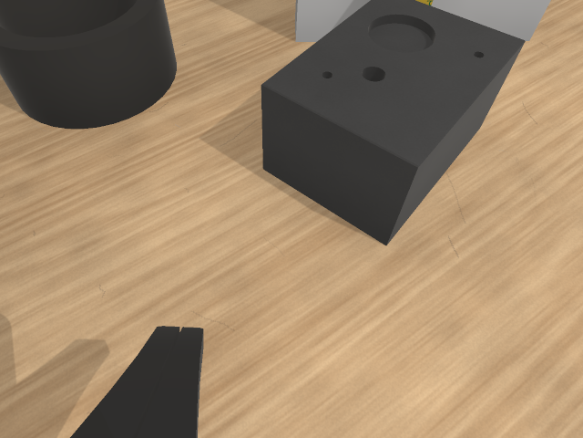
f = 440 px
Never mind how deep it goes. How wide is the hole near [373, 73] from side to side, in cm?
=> 1.0
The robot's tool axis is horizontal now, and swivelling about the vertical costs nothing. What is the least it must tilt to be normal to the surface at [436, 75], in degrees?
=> 90
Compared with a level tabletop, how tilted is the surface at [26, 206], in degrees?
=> 0
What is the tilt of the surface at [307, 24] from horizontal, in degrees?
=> 90
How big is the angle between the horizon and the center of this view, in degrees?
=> 55
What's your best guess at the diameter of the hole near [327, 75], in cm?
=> 0.4
